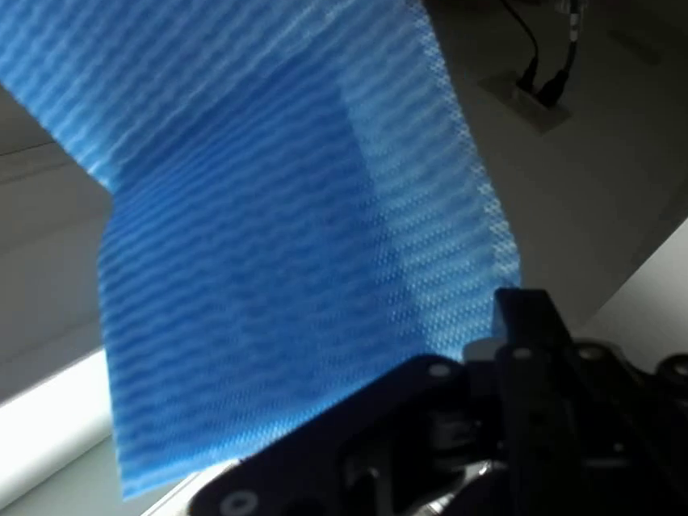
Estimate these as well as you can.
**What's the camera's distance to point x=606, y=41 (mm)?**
about 1082 millimetres

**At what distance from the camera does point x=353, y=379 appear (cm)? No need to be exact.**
about 18 centimetres

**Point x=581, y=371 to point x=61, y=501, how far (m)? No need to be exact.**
about 0.37 metres

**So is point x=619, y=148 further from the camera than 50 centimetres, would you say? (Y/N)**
Y

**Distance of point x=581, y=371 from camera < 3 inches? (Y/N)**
N

